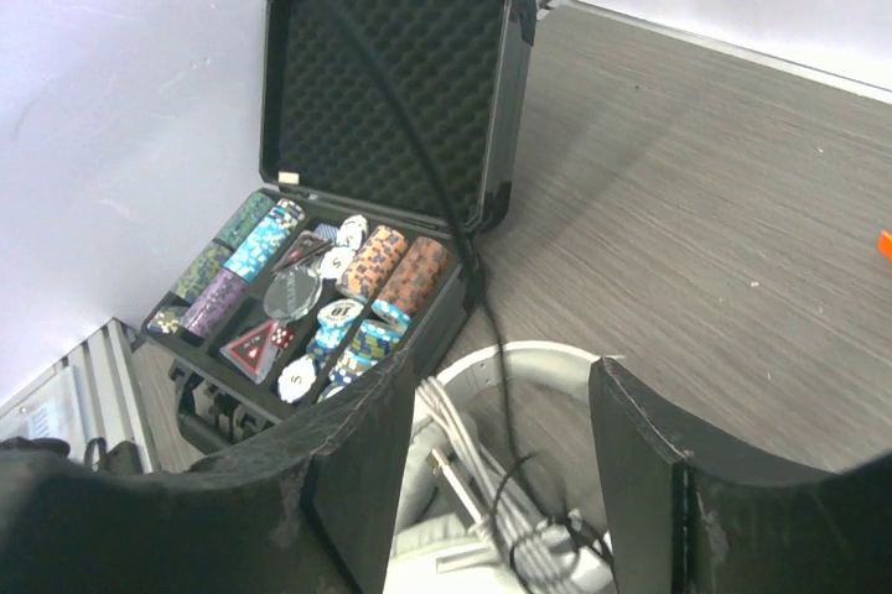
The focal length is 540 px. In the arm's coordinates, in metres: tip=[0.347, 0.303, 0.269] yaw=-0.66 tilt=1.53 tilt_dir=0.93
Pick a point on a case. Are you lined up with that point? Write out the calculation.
Case: pixel (452, 43)
Spot straight below the gripper: (626, 558)
Gap right in the image ≈ -0.079 m
Gap up in the image ≈ 0.395 m
Image right, in the arm's axes = (cos(yaw), sin(yaw)) = (cos(-0.66), sin(-0.66)) = (0.790, -0.613)
Image up, in the arm's axes = (-sin(yaw), cos(yaw)) = (0.613, 0.790)
Move = gap right * image right + gap up * image up = -0.079 * (0.790, -0.613) + 0.395 * (0.613, 0.790) = (0.180, 0.360) m
Goal = tip + move = (0.347, 0.303) + (0.180, 0.360) = (0.527, 0.663) m
Distance to move = sqrt(0.180^2 + 0.360^2) = 0.402 m
Lined up (within 0.02 m)? 0.402 >= 0.02, so no
